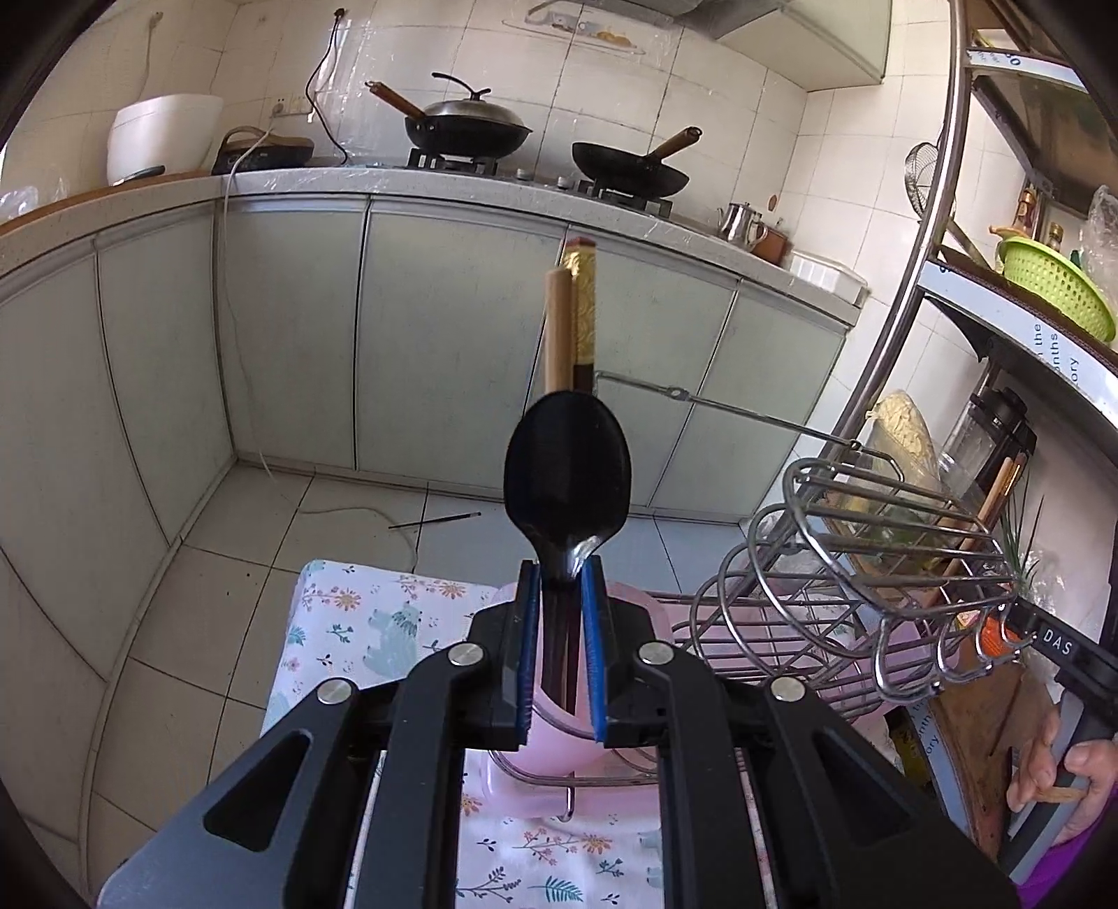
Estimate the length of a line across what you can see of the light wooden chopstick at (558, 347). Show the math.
Physical size ≈ 3.4 cm
Endpoints: (558, 267), (558, 391)
Apparent size = 391 − 267 = 124 px
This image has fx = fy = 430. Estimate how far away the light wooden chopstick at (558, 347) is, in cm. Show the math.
Depth = focal length × physical size ÷ apparent size = 430 × 3.4 ÷ 124 = 11.8 cm
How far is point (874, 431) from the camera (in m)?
0.457
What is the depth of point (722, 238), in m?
1.061
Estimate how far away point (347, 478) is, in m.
1.049
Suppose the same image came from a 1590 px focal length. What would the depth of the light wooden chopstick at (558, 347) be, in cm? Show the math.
Depth = focal length × physical size ÷ apparent size = 1590 × 3.4 ÷ 124 = 43.6 cm
